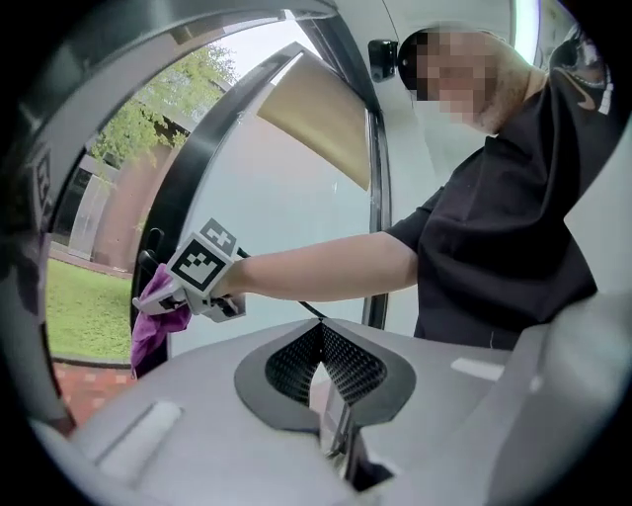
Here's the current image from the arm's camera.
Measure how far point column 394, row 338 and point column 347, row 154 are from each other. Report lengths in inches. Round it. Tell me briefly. Roughly 39 inches.
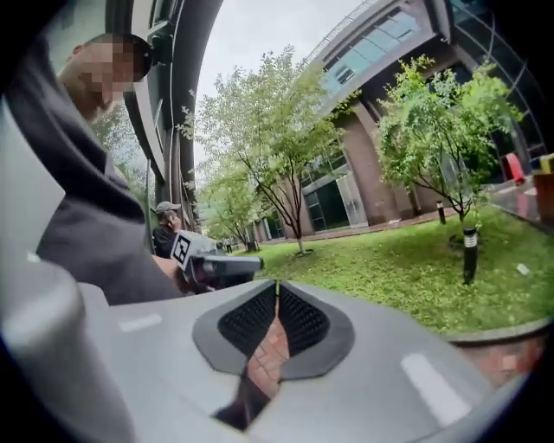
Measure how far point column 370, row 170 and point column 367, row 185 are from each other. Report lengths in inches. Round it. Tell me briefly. Roughly 25 inches.
